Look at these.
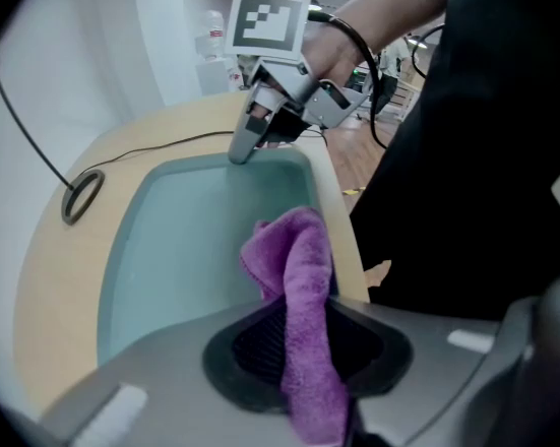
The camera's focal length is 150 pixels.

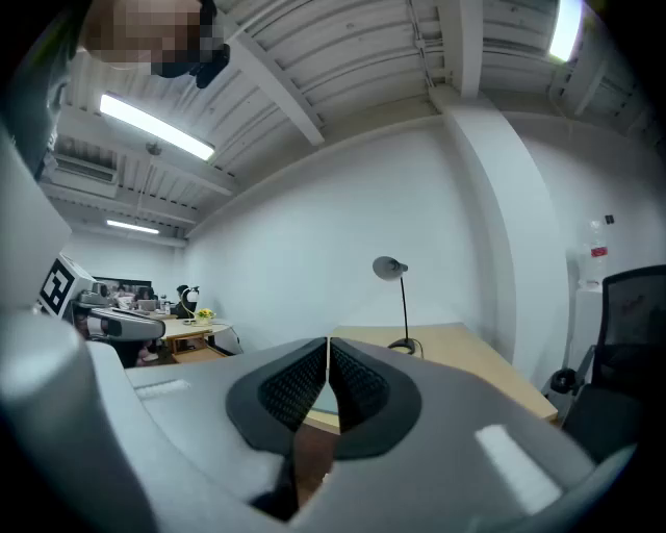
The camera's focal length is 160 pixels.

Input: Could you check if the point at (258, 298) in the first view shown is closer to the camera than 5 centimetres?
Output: no
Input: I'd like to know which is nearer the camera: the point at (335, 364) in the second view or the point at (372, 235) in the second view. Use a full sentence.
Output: In the depth comparison of the point at (335, 364) in the second view and the point at (372, 235) in the second view, the closer one is the point at (335, 364) in the second view.
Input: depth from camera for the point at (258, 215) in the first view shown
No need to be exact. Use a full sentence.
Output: The point at (258, 215) in the first view shown has a depth from the camera of 15 centimetres.
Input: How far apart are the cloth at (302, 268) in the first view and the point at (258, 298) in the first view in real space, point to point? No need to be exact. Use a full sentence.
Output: A straight line from the cloth at (302, 268) in the first view to the point at (258, 298) in the first view would be 4 centimetres long.
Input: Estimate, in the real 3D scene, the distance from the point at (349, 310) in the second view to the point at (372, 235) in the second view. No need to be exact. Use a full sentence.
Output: Measured in 3D, the distance from the point at (349, 310) in the second view to the point at (372, 235) in the second view is 60 centimetres.
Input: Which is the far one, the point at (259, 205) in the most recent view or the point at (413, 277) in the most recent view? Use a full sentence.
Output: Of the point at (259, 205) in the most recent view and the point at (413, 277) in the most recent view, the camera is farther from the point at (259, 205) in the most recent view.
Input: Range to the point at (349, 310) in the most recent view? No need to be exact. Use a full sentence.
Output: From where the picture was taken, the point at (349, 310) in the most recent view is about 118 centimetres away.
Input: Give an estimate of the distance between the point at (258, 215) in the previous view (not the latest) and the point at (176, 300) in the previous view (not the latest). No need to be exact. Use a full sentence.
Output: The actual distance between the point at (258, 215) in the previous view (not the latest) and the point at (176, 300) in the previous view (not the latest) is close to 11 centimetres.
